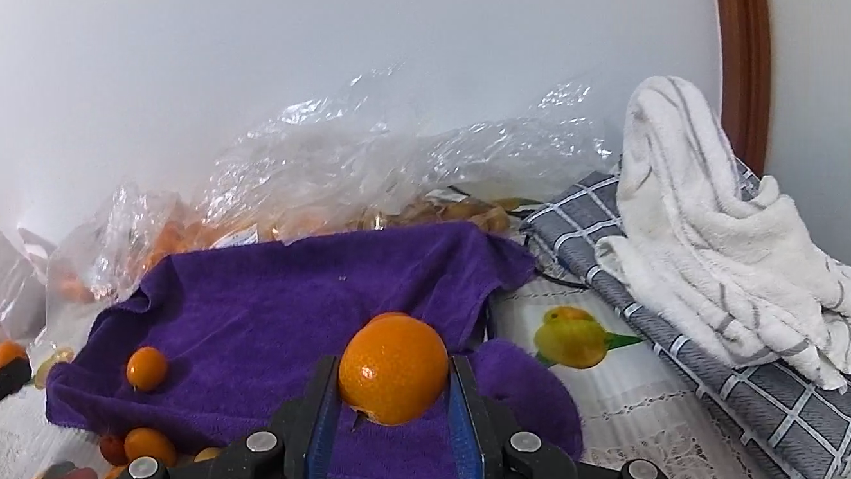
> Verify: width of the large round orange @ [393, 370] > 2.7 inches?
nope
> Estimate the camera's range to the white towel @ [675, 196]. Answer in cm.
about 21.9 centimeters
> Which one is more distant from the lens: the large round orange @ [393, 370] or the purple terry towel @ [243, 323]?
the purple terry towel
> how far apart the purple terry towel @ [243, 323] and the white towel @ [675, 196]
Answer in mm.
about 347 millimeters
